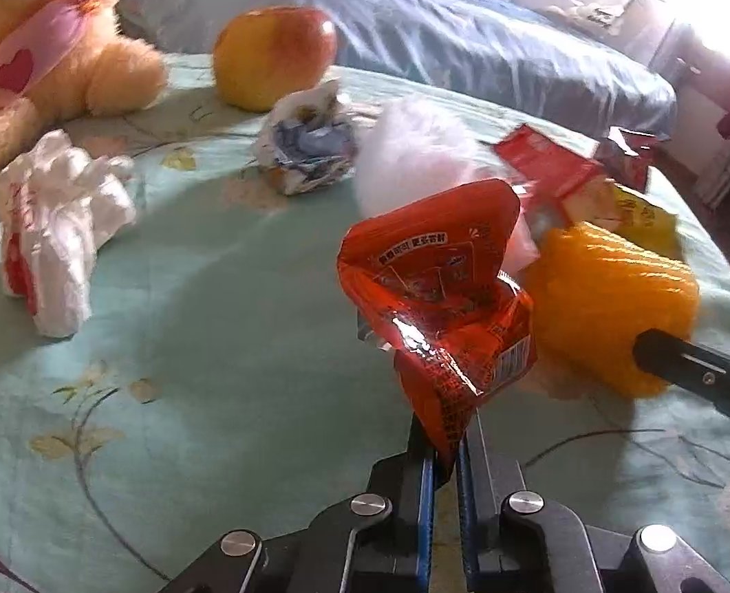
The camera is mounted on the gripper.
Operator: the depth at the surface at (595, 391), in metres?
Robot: Approx. 0.179 m.
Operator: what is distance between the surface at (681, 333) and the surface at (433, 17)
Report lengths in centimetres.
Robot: Approx. 57.5 cm.
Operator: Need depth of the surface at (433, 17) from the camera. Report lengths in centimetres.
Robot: Approx. 52.5 cm.
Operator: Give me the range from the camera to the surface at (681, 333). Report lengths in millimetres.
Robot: Approx. 144 mm.
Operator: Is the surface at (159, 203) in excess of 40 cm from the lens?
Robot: Nope.
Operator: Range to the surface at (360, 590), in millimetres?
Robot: Approx. 66 mm.
